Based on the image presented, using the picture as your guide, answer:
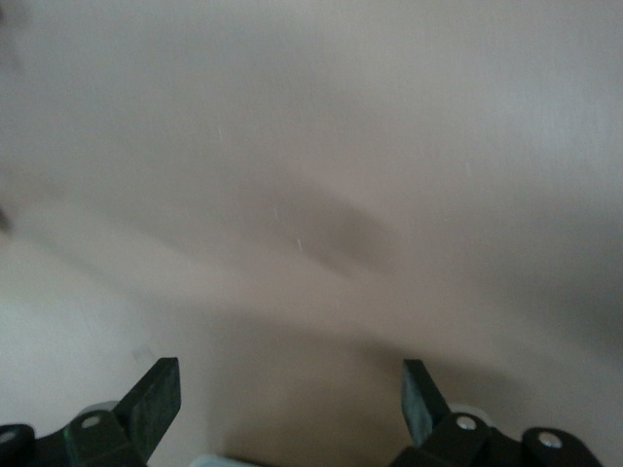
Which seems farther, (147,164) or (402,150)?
(147,164)

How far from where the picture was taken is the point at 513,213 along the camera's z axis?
0.686 ft

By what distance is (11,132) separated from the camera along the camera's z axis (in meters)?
0.261

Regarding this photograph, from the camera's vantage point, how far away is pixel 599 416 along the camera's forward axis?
0.242 metres

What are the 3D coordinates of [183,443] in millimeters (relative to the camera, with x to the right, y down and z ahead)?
(-119, 187, 340)

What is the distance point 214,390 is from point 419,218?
0.708 feet

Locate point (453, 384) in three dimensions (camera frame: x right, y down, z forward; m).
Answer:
(0.095, 0.101, 0.257)

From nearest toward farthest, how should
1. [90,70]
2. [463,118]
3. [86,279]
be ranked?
[463,118] < [90,70] < [86,279]

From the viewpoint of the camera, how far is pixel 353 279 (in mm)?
245

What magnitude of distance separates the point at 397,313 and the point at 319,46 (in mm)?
167

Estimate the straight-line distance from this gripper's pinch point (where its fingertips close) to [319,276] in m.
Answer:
0.093

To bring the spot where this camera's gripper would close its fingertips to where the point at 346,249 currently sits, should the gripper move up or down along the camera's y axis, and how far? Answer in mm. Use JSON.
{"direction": "up", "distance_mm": 55}

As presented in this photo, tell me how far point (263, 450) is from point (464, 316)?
21.0cm

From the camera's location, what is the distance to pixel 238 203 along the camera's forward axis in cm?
24.3

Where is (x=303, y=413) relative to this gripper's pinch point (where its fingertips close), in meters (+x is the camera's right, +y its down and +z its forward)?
(0.001, 0.077, 0.132)

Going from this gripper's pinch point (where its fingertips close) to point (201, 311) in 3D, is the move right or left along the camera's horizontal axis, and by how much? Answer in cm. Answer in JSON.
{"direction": "left", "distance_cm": 7.4}

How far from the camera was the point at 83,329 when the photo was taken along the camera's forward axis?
1.033ft

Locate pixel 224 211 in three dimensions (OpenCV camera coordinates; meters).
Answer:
(-0.059, -0.017, 0.247)

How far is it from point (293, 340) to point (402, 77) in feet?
0.608

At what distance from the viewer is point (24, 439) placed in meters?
0.100

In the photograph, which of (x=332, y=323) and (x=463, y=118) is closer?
(x=463, y=118)

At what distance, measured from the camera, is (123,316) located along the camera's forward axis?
0.984ft

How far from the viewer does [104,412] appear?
11.2cm

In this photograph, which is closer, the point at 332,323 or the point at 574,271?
the point at 574,271

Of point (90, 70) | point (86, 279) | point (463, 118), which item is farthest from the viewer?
point (86, 279)

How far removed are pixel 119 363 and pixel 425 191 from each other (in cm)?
28.7

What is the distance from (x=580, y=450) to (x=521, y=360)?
0.164m
